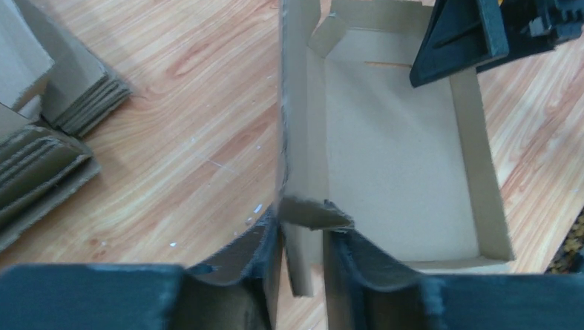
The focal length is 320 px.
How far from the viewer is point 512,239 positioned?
0.268 m

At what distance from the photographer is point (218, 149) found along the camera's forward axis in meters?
0.279

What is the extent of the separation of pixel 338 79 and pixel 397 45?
0.253ft

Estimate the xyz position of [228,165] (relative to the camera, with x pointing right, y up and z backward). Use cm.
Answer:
(-5.3, -0.1, -27.5)

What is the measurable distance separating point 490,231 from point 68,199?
1.117 ft

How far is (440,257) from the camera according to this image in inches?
10.02

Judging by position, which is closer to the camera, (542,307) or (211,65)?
(542,307)

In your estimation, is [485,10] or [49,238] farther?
[49,238]

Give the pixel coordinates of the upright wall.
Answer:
[297,137]

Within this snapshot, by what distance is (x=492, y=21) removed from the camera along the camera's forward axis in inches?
7.51

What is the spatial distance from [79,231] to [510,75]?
431mm

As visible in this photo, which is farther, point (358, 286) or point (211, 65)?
point (211, 65)

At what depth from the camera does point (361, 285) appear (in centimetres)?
6.2

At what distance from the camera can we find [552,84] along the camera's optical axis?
33.3cm

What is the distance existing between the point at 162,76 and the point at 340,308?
277mm

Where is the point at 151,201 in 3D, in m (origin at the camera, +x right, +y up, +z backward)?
(-0.112, -0.029, -0.260)

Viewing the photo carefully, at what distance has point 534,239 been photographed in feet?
0.884

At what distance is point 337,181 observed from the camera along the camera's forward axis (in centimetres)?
27.0
